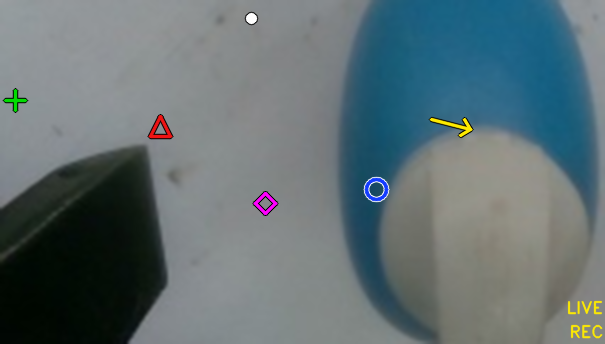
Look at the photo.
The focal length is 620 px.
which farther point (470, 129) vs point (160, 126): point (160, 126)
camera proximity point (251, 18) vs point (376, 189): point (376, 189)
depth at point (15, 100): 0.306 m
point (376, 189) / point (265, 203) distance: 0.189 m
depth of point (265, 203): 0.297 m
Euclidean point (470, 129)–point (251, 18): 0.196 m
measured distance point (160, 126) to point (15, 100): 0.068 m
